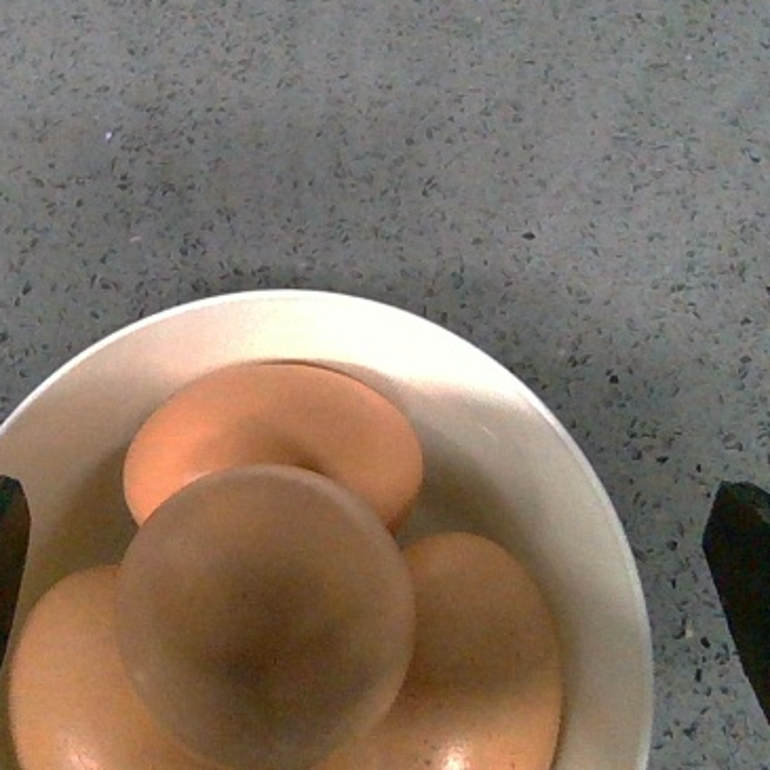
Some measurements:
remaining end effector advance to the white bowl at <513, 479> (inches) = 1.6
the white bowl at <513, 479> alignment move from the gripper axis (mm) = 33 to the right and 31 down
